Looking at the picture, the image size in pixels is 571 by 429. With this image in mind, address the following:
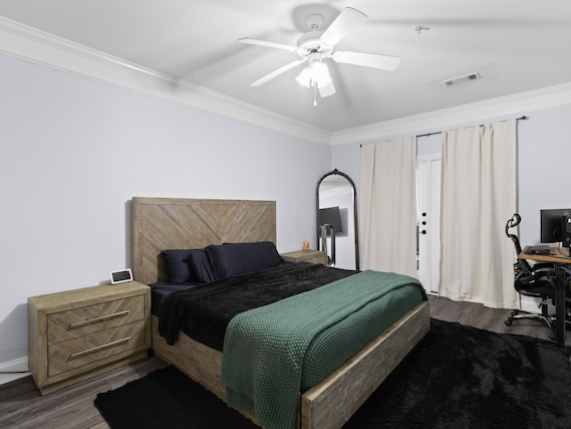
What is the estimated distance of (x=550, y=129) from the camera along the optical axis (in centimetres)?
360

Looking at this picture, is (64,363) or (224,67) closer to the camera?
(64,363)

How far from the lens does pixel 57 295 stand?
2.42 m

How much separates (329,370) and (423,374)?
3.59ft

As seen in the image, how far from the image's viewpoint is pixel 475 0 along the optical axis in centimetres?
206

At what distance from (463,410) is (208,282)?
2.21 metres

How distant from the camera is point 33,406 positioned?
202 centimetres

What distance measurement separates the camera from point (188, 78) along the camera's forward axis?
327 centimetres

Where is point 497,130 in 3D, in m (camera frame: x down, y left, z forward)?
(-1.06, -2.66, 3.88)

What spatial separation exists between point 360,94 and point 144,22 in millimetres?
2391

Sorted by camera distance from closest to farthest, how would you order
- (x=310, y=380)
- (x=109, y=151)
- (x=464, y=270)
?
(x=310, y=380)
(x=109, y=151)
(x=464, y=270)

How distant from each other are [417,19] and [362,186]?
300 centimetres

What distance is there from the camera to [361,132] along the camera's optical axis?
16.8 feet

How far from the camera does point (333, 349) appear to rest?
5.57 ft

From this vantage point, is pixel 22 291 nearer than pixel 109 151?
Yes

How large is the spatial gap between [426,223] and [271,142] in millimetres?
2608

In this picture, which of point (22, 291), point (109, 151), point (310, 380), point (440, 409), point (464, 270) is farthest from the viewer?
point (464, 270)

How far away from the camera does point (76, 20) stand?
2272 millimetres

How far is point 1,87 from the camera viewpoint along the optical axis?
2306mm

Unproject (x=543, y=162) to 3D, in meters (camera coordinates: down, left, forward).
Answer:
(-0.62, -3.05, 3.65)

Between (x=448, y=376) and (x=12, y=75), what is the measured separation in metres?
3.97

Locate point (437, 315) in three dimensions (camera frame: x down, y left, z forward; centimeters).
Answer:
(118, -177, 361)

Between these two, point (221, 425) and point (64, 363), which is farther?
point (64, 363)
